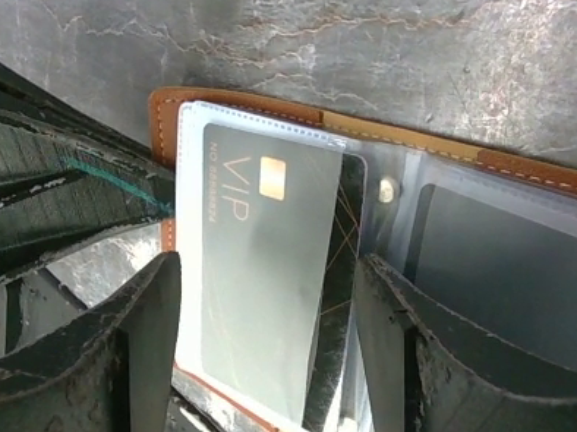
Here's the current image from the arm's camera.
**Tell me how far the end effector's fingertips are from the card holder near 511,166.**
6.4 centimetres from the fingertips.

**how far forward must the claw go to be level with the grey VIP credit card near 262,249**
1.0 centimetres.

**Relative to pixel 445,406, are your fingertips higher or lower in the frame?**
The fingertips are higher in the frame.

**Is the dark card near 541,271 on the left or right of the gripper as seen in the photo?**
It's right for the dark card near 541,271.

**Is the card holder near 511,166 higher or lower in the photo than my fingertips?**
The card holder near 511,166 is higher in the photo.

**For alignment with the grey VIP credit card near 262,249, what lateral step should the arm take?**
Around 0.1 centimetres to the left.

